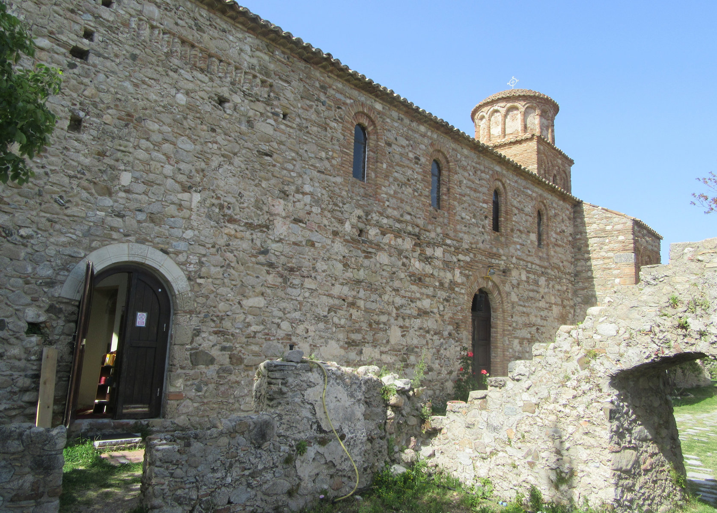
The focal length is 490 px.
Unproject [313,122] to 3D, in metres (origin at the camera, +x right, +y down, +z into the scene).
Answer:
(-0.85, -2.56, 9.42)

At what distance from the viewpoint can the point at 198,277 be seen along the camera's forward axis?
7.55 m

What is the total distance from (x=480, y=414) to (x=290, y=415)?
278 centimetres

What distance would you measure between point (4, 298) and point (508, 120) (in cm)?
1799

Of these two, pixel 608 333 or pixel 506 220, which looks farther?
pixel 506 220

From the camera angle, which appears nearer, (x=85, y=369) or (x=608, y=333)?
(x=608, y=333)

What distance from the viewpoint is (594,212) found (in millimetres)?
17250

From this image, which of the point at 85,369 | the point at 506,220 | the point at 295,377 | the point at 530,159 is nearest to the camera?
the point at 295,377

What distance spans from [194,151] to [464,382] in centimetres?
779

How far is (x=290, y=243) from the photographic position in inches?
342

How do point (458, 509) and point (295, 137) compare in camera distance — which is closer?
point (458, 509)

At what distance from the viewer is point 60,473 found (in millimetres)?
4180

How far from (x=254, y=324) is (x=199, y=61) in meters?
4.38

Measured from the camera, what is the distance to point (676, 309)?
566cm

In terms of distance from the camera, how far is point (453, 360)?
38.0 feet

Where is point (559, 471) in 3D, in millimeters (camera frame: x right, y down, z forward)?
(2411, 2578, 5910)

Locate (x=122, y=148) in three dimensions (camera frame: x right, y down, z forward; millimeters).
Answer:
(-3408, -1565, 7113)

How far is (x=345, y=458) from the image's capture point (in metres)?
5.93

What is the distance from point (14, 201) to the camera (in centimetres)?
622

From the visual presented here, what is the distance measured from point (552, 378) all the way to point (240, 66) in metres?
6.97

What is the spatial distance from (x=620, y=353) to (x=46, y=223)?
7330mm

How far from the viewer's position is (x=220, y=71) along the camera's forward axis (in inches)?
325

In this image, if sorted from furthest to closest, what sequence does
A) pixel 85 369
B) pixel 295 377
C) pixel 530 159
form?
pixel 530 159
pixel 85 369
pixel 295 377
